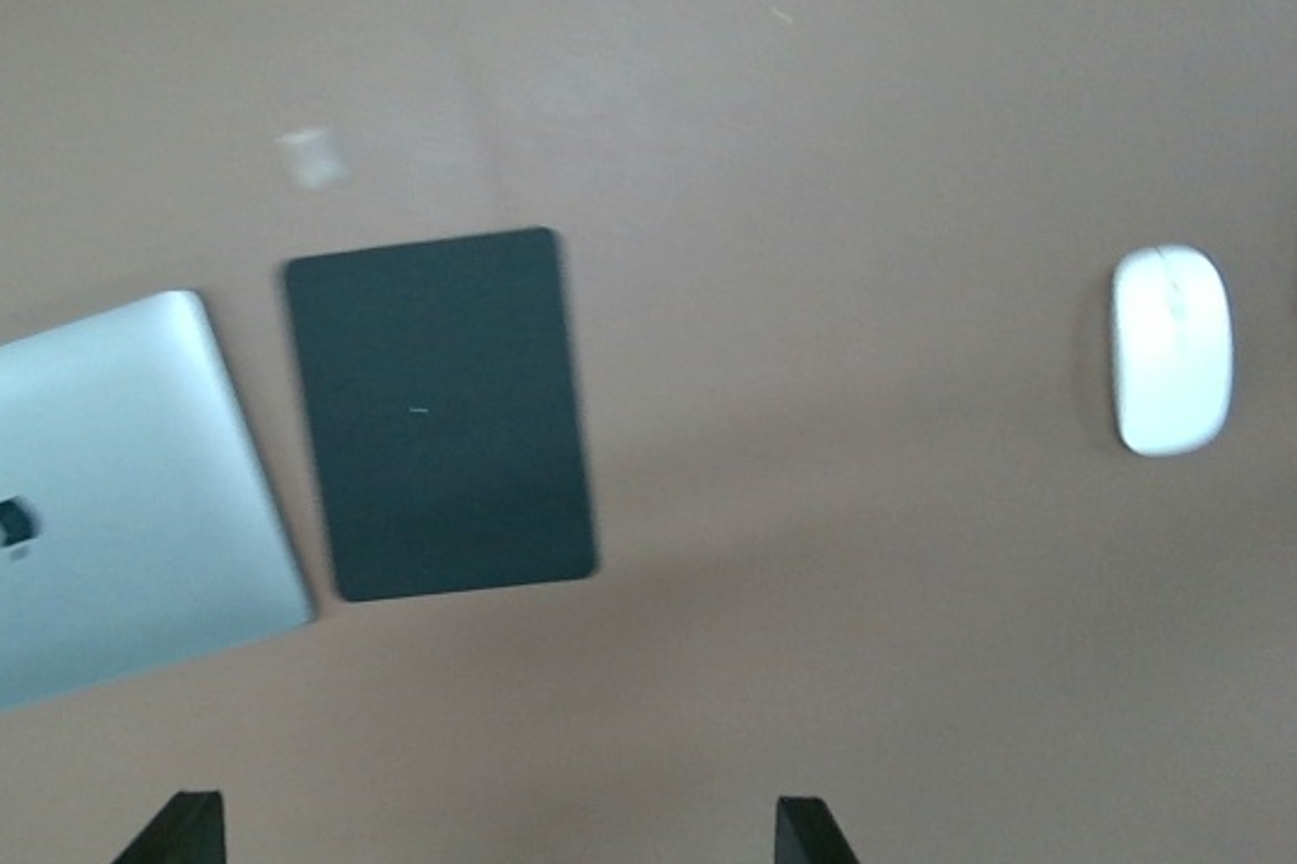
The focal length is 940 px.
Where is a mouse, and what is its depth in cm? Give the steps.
Position in the image: (1170, 321)
Endpoints: (1173, 246), (1173, 453)
Size in the image = 453 - 246 = 207 px
Real size: about 11.6 cm
Distance from the camera = focal length * real size / size in the image = 940 * 11.6 / 207 = 52.7 cm
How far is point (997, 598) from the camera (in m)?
0.559
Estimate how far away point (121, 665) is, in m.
0.576
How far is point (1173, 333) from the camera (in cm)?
50.5
